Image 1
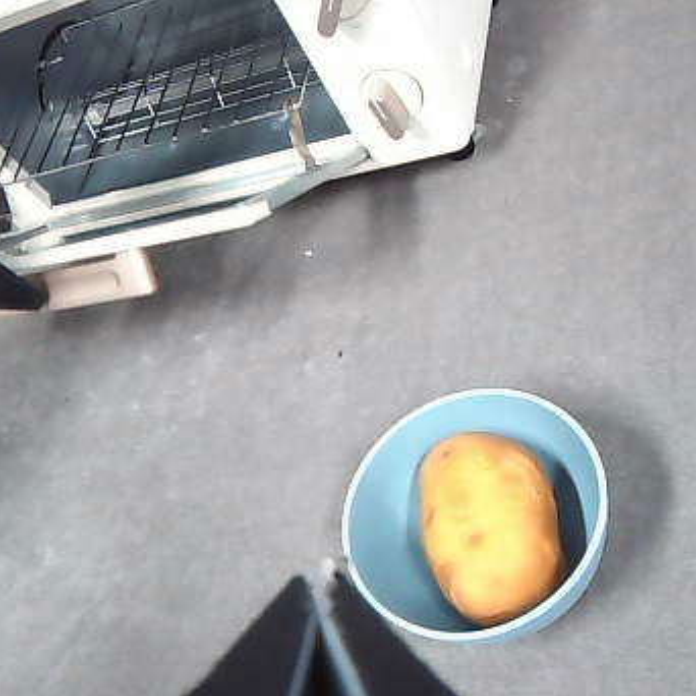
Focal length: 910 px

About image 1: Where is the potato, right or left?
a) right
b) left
a
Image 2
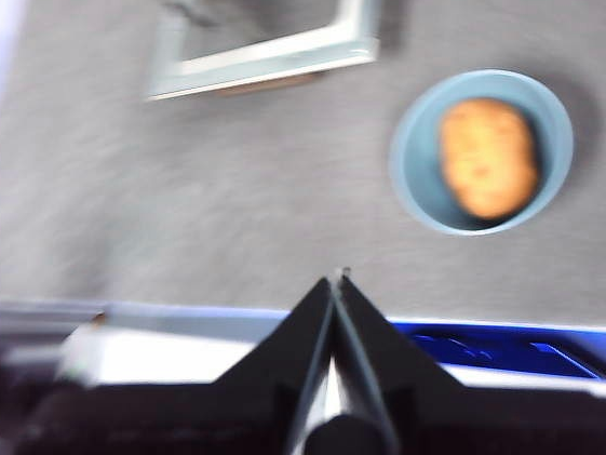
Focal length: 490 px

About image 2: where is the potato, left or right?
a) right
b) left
a
